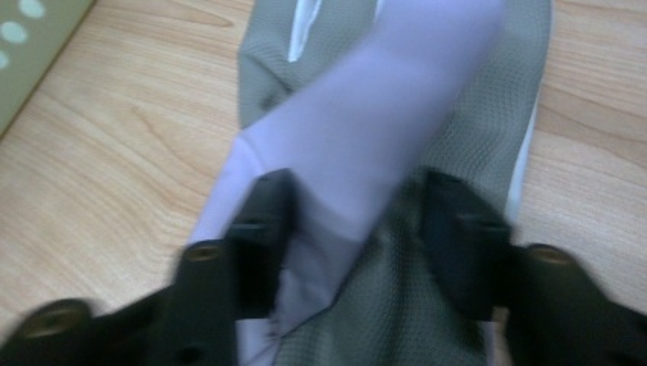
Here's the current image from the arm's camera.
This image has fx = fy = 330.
Query: Can you tell me whether the point at (492, 223) or the point @ (382, 115) is closer to the camera? Use a full sentence.
Result: Depth-wise, of the point at (492, 223) and the point @ (382, 115), the nearer is the point at (492, 223).
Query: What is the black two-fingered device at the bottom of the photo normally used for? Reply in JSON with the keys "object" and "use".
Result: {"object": "gripper", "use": "grasping and holding objects"}
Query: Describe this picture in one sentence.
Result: A robot gripper's two dark fingers are held over grey textured fabric and a smooth lavender piece of material on a light wood-grain surface.
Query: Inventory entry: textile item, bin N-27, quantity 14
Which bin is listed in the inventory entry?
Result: The entry lists bin N-27.
